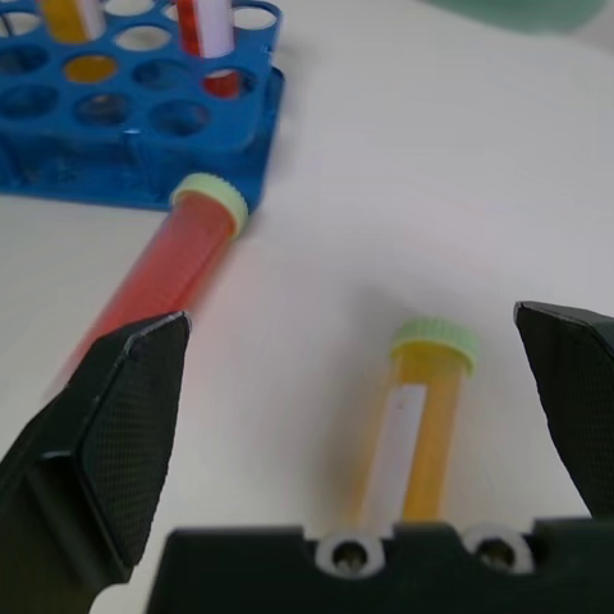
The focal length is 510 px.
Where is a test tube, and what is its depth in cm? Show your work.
Location: (432, 351)
Edge pixels: (381, 420), (451, 434)
Size in pixels = sqrt((451 - 381)^2 + (434 - 420)^2) = 71 px
Real size ≈ 2.6 cm
Distance = focal length * real size / size in pixels = 510 * 2.6 / 71 = 18.7 cm
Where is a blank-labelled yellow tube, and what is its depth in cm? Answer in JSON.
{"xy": [74, 22], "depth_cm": 25.4}
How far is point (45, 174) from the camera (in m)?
0.254
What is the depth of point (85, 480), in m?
0.062
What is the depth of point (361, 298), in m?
0.242
